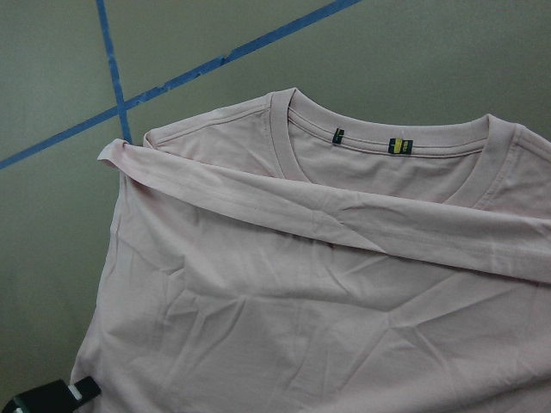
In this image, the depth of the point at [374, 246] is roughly 314 mm.
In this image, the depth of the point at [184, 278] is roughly 375 mm.
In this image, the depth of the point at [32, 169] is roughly 463 mm.
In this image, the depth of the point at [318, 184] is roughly 333 mm.
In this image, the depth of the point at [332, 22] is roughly 338 mm.
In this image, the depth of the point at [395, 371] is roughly 302 mm.
